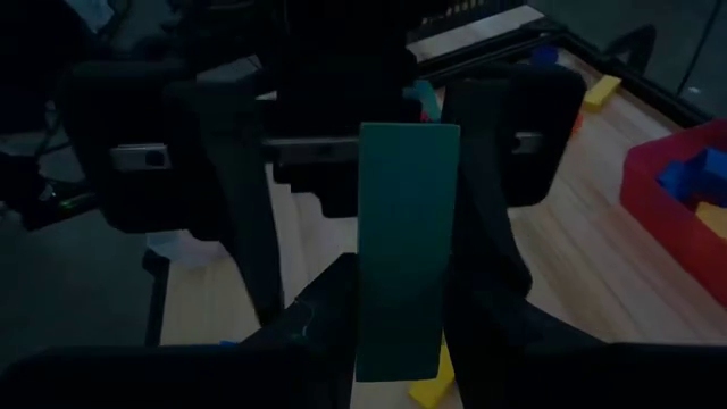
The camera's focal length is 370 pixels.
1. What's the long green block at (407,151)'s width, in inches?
I'd say 1 in.
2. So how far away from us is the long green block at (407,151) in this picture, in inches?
Looks like 3 in.
